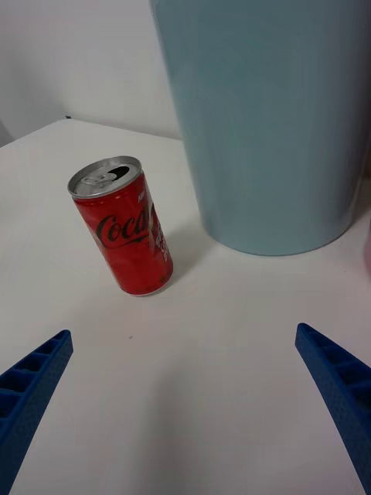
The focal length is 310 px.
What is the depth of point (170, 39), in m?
0.180
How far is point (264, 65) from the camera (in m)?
0.162
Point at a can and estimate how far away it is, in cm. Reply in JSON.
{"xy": [124, 227], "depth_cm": 20.8}
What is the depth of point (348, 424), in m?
0.092
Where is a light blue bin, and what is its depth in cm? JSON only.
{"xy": [271, 124], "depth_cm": 18.3}
